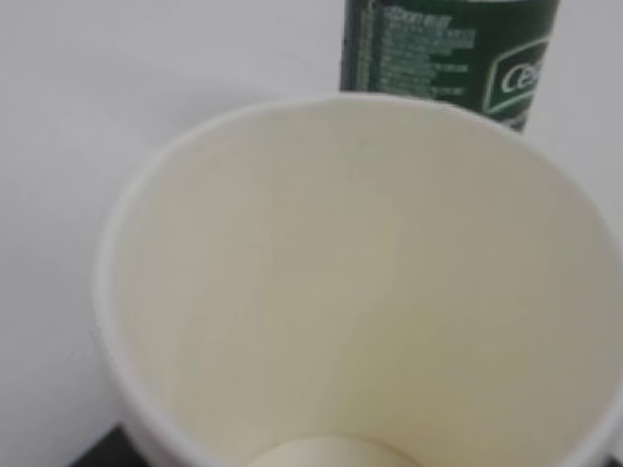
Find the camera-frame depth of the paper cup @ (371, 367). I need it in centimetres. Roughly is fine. About 14 centimetres.
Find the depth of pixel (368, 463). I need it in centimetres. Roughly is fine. About 15 centimetres.
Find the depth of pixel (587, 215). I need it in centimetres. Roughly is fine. About 9 centimetres.
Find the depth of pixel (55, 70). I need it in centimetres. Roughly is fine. About 32 centimetres.
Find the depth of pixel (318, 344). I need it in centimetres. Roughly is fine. About 14 centimetres.
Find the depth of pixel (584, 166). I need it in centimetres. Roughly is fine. About 27 centimetres.
